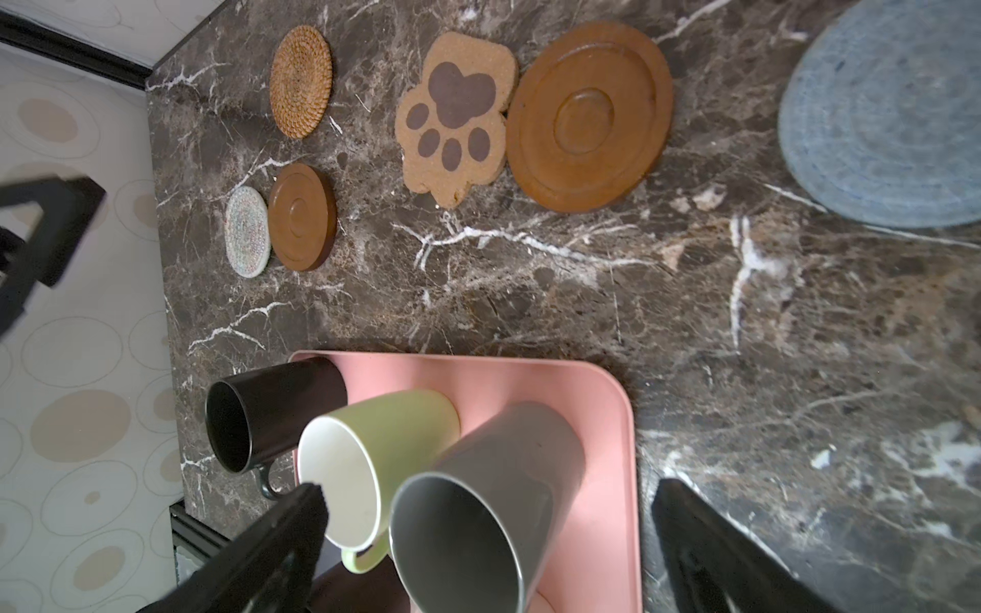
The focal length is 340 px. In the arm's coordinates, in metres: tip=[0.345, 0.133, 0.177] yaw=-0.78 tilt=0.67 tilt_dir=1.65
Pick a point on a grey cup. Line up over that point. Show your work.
Grey cup: at (485, 475)
Spot straight below the gripper: (604, 376)
Error right in the image ≈ -0.036 m
Error up in the image ≈ -0.031 m
Image right, in the arm's axes = (cos(yaw), sin(yaw)) = (cos(-0.78), sin(-0.78)) = (0.711, -0.703)
Image up, in the arm's axes = (-sin(yaw), cos(yaw)) = (0.703, 0.711)
Move = error right * image right + error up * image up = -0.036 * (0.711, -0.703) + (-0.031) * (0.703, 0.711) = (-0.047, 0.003) m
Target = tip + move = (0.345, 0.133) + (-0.047, 0.003) = (0.298, 0.136) m
Distance to move = sqrt((-0.047)^2 + 0.003^2) = 0.047 m
Lined up already (within 0.02 m)? 0.047 >= 0.02, so no
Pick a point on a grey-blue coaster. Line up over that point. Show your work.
Grey-blue coaster: at (880, 107)
Spot straight below the gripper: (604, 376)
Error right in the image ≈ 0.123 m
Error up in the image ≈ 0.134 m
Image right, in the arm's axes = (cos(yaw), sin(yaw)) = (cos(-0.78), sin(-0.78)) = (0.711, -0.703)
Image up, in the arm's axes = (-sin(yaw), cos(yaw)) = (0.703, 0.711)
Move = error right * image right + error up * image up = 0.123 * (0.711, -0.703) + 0.134 * (0.703, 0.711) = (0.182, 0.009) m
Target = tip + move = (0.345, 0.133) + (0.182, 0.009) = (0.527, 0.142) m
Distance to move = sqrt(0.182^2 + 0.009^2) = 0.182 m
Lined up already (within 0.02 m)? 0.182 >= 0.02, so no
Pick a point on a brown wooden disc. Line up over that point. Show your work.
Brown wooden disc: at (590, 105)
Spot straight below the gripper: (604, 376)
Error right in the image ≈ -0.013 m
Error up in the image ≈ 0.166 m
Image right, in the arm's axes = (cos(yaw), sin(yaw)) = (cos(-0.78), sin(-0.78)) = (0.711, -0.703)
Image up, in the arm's axes = (-sin(yaw), cos(yaw)) = (0.703, 0.711)
Move = error right * image right + error up * image up = -0.013 * (0.711, -0.703) + 0.166 * (0.703, 0.711) = (0.107, 0.127) m
Target = tip + move = (0.345, 0.133) + (0.107, 0.127) = (0.452, 0.260) m
Distance to move = sqrt(0.107^2 + 0.127^2) = 0.166 m
Lined up already (within 0.02 m)? 0.166 >= 0.02, so no
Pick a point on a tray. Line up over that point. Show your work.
Tray: at (590, 580)
Spot straight below the gripper: (604, 376)
Error right in the image ≈ -0.011 m
Error up in the image ≈ -0.146 m
Image right, in the arm's axes = (cos(yaw), sin(yaw)) = (cos(-0.78), sin(-0.78)) = (0.711, -0.703)
Image up, in the arm's axes = (-sin(yaw), cos(yaw)) = (0.703, 0.711)
Move = error right * image right + error up * image up = -0.011 * (0.711, -0.703) + (-0.146) * (0.703, 0.711) = (-0.110, -0.096) m
Target = tip + move = (0.345, 0.133) + (-0.110, -0.096) = (0.235, 0.037) m
Distance to move = sqrt((-0.110)^2 + (-0.096)^2) = 0.146 m
Lined up already (within 0.02 m)? 0.146 >= 0.02, so no
